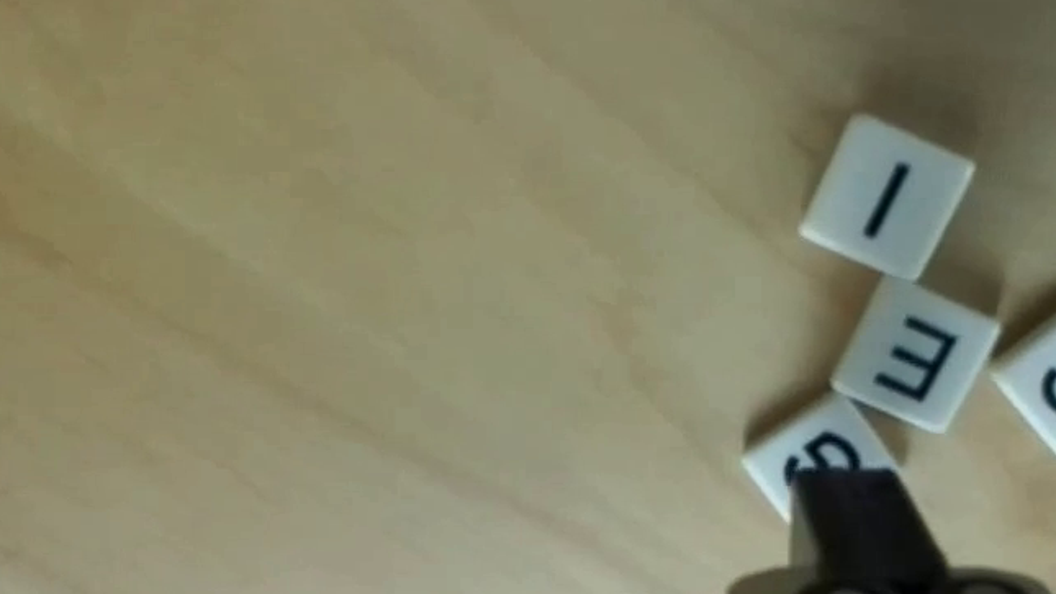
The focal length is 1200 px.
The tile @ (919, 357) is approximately 1.9 centimetres in width.
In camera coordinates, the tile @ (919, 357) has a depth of 17.3 centimetres.
